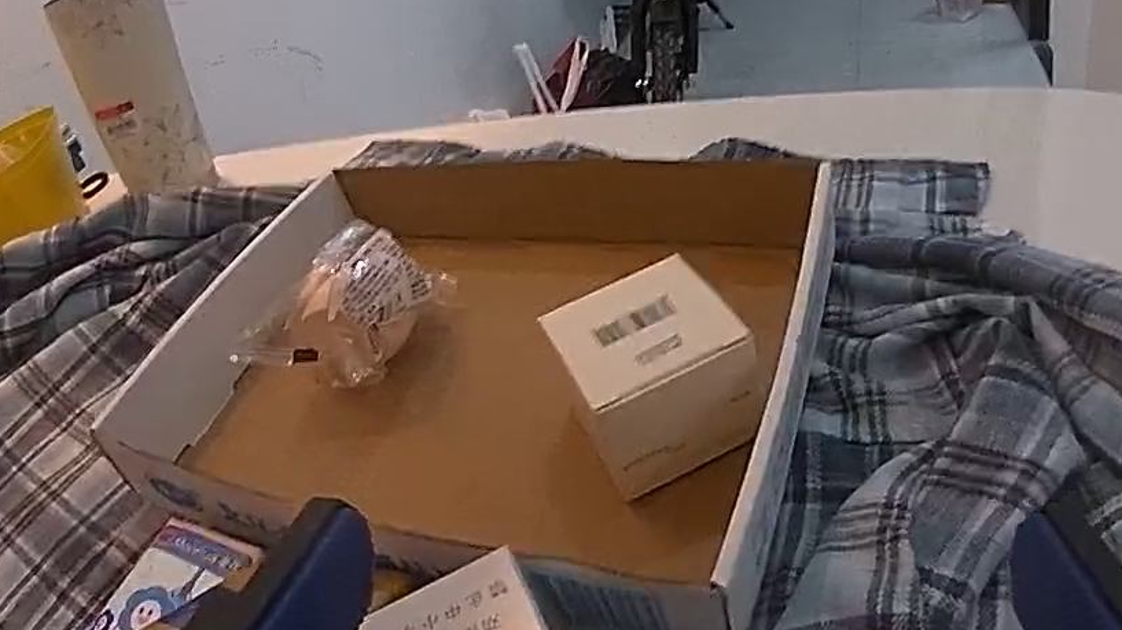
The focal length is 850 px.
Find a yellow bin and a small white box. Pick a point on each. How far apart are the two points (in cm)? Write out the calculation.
Yellow bin: pixel (3, 183), depth ≈ 41.2 cm
Small white box: pixel (655, 368), depth ≈ 23.6 cm
Offset across the image ≈ 44.0 cm
Depth offset = 41.2 - 23.6 = 17.6 cm
Distance = sqrt(offset across the image^2 + depth offset^2) = sqrt(44.0^2 + 17.6^2) = 47.4 cm
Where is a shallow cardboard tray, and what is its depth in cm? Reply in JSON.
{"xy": [786, 375], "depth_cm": 23.0}
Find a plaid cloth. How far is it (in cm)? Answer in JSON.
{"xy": [978, 402], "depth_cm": 23.9}
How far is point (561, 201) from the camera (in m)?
0.36
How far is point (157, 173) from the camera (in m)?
0.48
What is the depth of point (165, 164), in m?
0.48
